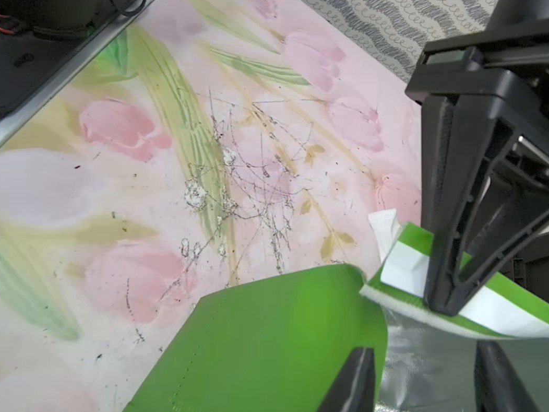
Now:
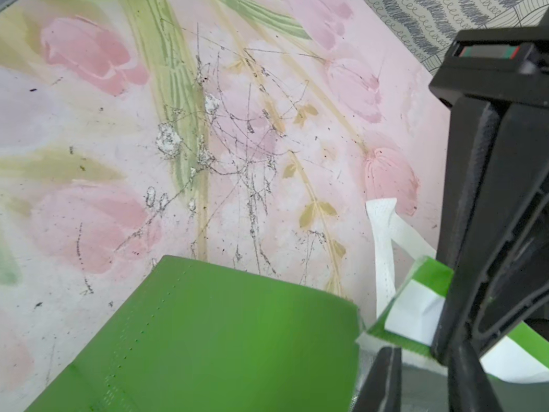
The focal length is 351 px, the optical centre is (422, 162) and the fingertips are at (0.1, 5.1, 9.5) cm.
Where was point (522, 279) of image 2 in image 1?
[494, 237]
